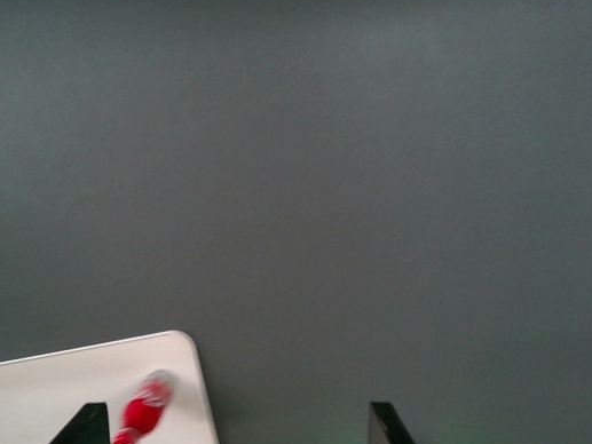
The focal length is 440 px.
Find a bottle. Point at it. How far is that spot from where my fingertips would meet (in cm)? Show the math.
Where the fingertips would meet: at (233, 410), depth ≈ 15.5 cm
Bottle: at (143, 412), depth ≈ 60.4 cm
Forward = object depth - fingertip depth = 60.4 - 15.5 = 44.9 cm
Right of the fingertips ≈ -15.2 cm
Down from the fingertips ≈ 15.8 cm
Distance = sqrt(forward^2 + right^2 + down^2) = sqrt(44.9^2 + (-15.2)^2 + 15.8^2) = 50.0 cm
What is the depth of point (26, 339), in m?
0.68
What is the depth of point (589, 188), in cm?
64.3
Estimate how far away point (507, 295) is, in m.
0.67
